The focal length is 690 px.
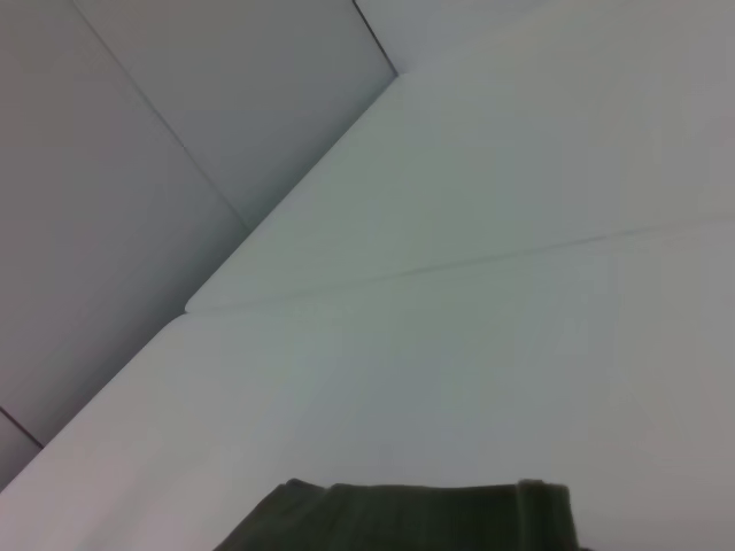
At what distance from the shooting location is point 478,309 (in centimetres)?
45.2

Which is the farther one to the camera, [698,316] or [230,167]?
[230,167]

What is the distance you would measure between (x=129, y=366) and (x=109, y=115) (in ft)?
1.055

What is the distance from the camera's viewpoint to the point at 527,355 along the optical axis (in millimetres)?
381

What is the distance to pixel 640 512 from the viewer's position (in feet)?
0.864

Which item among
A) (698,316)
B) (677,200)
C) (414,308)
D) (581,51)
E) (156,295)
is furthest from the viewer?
(156,295)

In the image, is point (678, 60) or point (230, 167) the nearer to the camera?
point (678, 60)

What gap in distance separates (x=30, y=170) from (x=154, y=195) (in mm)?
149

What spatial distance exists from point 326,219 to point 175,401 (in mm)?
277

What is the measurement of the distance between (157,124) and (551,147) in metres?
0.558

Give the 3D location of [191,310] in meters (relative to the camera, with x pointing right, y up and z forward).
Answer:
(-0.220, -0.041, 0.836)

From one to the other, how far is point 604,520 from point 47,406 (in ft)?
2.355

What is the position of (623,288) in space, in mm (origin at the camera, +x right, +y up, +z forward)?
(135, -7, 379)

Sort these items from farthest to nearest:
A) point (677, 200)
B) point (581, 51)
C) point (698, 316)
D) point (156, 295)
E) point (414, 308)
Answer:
point (156, 295), point (581, 51), point (414, 308), point (677, 200), point (698, 316)

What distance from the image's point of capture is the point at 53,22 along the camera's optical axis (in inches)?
33.32

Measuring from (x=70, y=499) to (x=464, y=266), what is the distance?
0.394 meters

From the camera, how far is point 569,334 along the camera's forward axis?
1.232 ft

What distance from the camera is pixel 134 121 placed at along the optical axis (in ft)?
2.969

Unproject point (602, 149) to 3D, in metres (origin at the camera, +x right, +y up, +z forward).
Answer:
(0.172, 0.096, 0.529)

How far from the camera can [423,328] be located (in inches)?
18.72

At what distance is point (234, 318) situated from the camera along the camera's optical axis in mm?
726

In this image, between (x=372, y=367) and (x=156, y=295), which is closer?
(x=372, y=367)

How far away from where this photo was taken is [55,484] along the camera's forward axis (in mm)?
654
